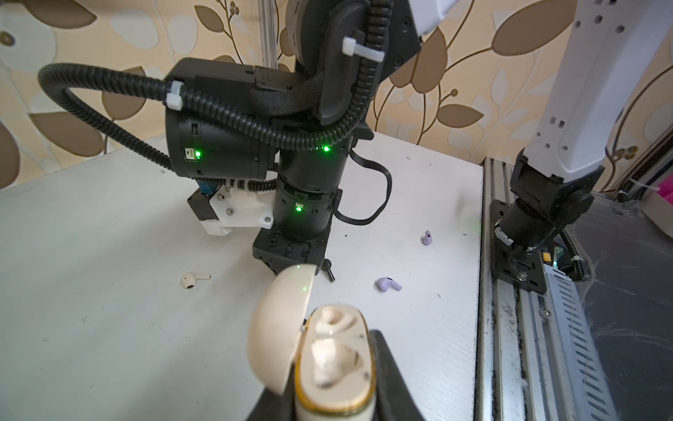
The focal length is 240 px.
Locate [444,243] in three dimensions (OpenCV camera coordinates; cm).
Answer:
(18.0, 5.2, 39.0)

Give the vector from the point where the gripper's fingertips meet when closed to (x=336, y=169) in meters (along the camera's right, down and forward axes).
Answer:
(0.001, -0.080, 0.090)

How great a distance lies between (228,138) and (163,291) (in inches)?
9.25

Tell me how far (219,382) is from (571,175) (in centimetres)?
43.5

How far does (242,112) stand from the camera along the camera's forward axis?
0.146 m

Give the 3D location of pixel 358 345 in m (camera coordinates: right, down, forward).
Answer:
(0.007, 0.039, 0.072)

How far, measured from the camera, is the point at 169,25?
52.1 centimetres

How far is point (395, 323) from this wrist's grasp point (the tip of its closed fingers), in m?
0.217

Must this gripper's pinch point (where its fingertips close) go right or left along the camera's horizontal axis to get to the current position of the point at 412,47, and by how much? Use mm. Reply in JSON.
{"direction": "right", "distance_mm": 45}

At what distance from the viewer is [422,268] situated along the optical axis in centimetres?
34.7

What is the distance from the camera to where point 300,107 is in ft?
0.478

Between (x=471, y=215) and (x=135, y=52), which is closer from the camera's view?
(x=471, y=215)

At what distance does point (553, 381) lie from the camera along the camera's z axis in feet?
0.832

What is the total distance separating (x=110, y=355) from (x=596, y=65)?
529 millimetres

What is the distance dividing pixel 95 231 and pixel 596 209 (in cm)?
92.0

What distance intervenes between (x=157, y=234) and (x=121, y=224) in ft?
0.204

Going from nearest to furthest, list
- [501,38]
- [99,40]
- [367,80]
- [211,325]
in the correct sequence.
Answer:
[367,80] → [211,325] → [99,40] → [501,38]

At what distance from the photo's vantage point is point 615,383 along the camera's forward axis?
258mm

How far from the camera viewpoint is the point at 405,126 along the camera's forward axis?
0.713 metres

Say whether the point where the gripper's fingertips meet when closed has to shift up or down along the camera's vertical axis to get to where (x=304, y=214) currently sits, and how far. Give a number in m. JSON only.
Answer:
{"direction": "up", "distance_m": 0.047}

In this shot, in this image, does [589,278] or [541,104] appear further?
[541,104]

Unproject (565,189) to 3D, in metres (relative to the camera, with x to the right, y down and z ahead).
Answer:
(0.282, -0.023, 0.288)

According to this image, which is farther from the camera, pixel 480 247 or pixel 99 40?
pixel 99 40

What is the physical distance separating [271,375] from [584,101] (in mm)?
345

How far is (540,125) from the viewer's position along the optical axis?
0.286m

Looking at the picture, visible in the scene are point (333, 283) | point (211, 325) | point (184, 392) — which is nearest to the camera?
point (184, 392)

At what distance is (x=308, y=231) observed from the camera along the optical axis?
0.221 metres
